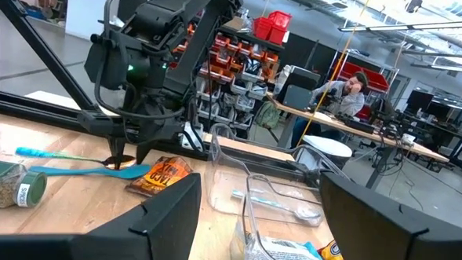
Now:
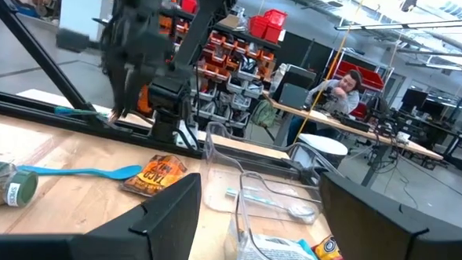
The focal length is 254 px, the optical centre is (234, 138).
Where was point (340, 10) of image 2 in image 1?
[344, 11]
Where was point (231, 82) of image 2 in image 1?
[235, 83]
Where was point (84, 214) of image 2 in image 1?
[92, 215]
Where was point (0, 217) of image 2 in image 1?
[10, 218]
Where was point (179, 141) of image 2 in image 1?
[184, 143]
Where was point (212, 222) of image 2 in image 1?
[218, 224]
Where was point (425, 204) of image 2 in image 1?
[431, 207]
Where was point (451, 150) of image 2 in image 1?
[457, 152]
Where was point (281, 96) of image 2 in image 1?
[285, 97]
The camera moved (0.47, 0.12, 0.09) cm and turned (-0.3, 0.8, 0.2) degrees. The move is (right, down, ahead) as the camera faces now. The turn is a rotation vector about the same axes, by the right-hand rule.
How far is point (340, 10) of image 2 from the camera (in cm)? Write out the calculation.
In image 1: (344, 11)
Lens distortion: small
With the camera's turn undone = (344, 11) rotated by (0.3, -0.8, -0.2) degrees = (340, 10)
Parallax in x = 340 - 340 = 0 px, too small to triangulate
Estimated depth ≈ 441.2 cm
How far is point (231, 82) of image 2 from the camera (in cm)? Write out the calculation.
In image 1: (235, 83)
Lens distortion: small
With the camera's turn undone = (235, 83) rotated by (0.3, -0.8, -0.2) degrees = (231, 82)
Parallax in x = 231 - 231 = 0 px, too small to triangulate
Estimated depth ≈ 211.7 cm
